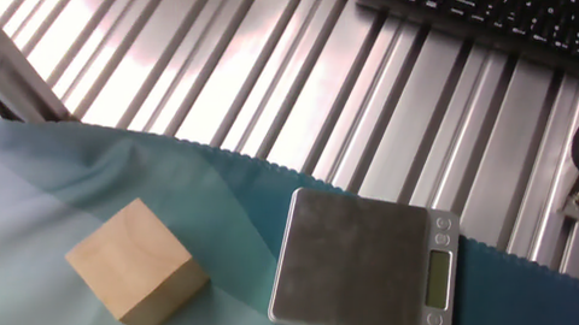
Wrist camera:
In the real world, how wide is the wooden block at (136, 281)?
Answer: 0.059 meters
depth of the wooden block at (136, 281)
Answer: 0.345 meters
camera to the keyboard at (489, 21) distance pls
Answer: 0.457 meters
